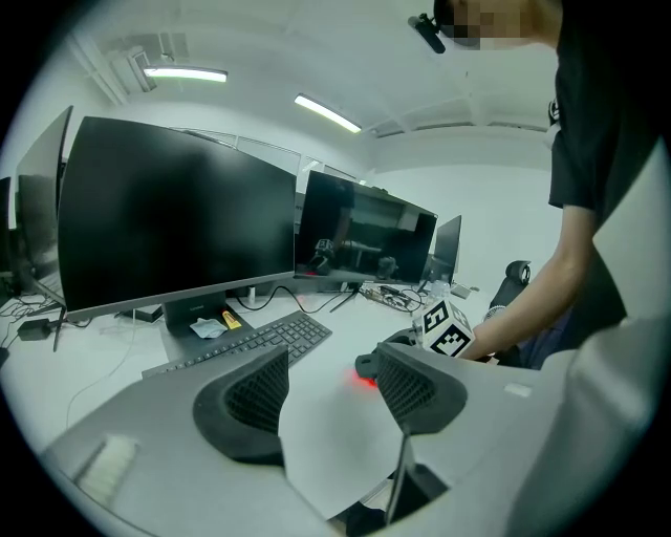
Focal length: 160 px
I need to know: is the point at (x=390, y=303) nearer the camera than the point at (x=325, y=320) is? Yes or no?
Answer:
no
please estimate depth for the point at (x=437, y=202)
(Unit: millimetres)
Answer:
2397
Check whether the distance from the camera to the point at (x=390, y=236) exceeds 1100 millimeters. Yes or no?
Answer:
no
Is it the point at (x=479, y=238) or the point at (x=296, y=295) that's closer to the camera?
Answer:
point at (x=296, y=295)
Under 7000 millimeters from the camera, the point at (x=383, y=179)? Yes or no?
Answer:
yes
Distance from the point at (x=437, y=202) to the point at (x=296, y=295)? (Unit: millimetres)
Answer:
2932
